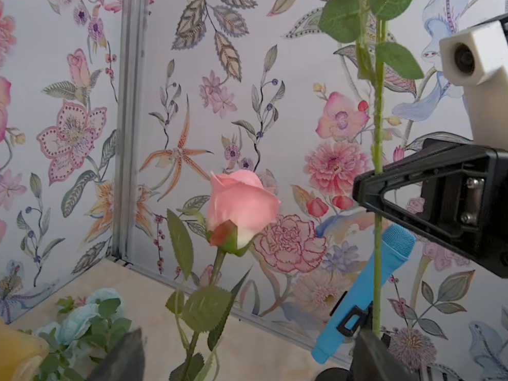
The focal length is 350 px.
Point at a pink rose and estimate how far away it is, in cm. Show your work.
Position in the image: (242, 204)
Edges: (210, 178), (259, 231)
Span in the image = √((259 - 210)² + (231 - 178)²) = 72 px
Actual span ≈ 5.2 cm
Distance from the camera = focal length × actual span / span in the image = 350 × 5.2 / 72 = 25.3 cm
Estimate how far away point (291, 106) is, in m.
0.687
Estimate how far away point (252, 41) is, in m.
0.686
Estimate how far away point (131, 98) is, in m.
0.788
